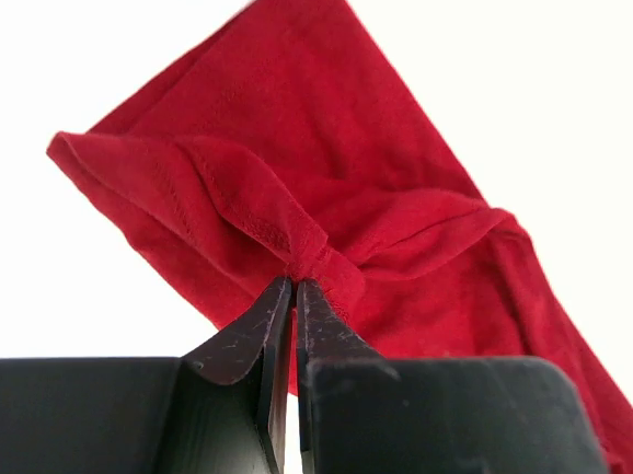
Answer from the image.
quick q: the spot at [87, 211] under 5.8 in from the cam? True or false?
false
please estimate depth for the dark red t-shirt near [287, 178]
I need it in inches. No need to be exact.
8
